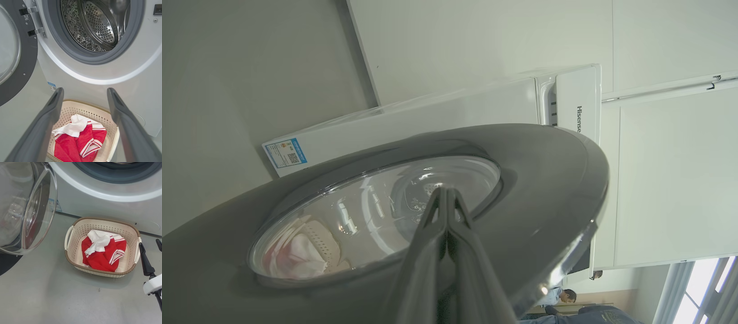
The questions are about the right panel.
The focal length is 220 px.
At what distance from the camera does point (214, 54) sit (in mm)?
506

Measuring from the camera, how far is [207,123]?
47.0cm
